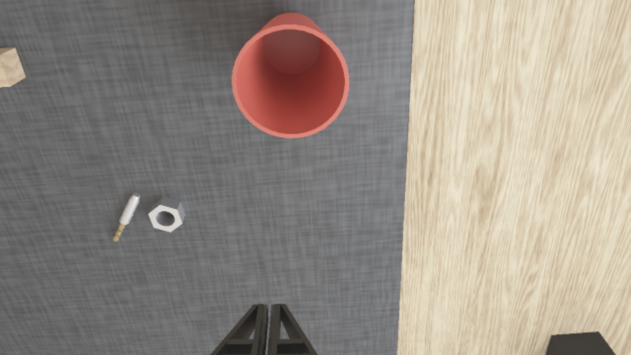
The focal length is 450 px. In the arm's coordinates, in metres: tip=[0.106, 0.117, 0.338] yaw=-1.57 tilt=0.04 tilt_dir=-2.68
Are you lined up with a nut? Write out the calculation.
Nut: pixel (164, 220)
Where the gripper would land: (286, 44)
Error right in the picture: about -0.141 m
Error up in the picture: about -0.195 m
Picture right, in the arm's axes = (cos(yaw), sin(yaw)) = (cos(-1.57), sin(-1.57)) = (0.001, -1.000)
Picture up, in the arm's axes = (-sin(yaw), cos(yaw)) = (1.000, 0.001)
Move = error right * picture right + error up * picture up = -0.141 * (0.001, -1.000) + (-0.195) * (1.000, 0.001) = (-0.195, 0.141) m
Target = tip + move = (0.106, 0.117) + (-0.195, 0.141) = (-0.089, 0.258) m
Length of the move = sqrt((-0.195)^2 + 0.141^2) = 0.241 m
Lined up (within 0.02 m)? 0.241 >= 0.02, so no
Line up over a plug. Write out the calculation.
Plug: pixel (127, 214)
Where the gripper would land: (286, 44)
Error right in the picture: about -0.178 m
Error up in the picture: about -0.184 m
Picture right, in the arm's axes = (cos(yaw), sin(yaw)) = (cos(-1.57), sin(-1.57)) = (0.001, -1.000)
Picture up, in the arm's axes = (-sin(yaw), cos(yaw)) = (1.000, 0.001)
Move = error right * picture right + error up * picture up = -0.178 * (0.001, -1.000) + (-0.184) * (1.000, 0.001) = (-0.184, 0.178) m
Target = tip + move = (0.106, 0.117) + (-0.184, 0.178) = (-0.078, 0.295) m
Length of the move = sqrt((-0.184)^2 + 0.178^2) = 0.256 m
Lined up already (within 0.02 m)? 0.256 >= 0.02, so no
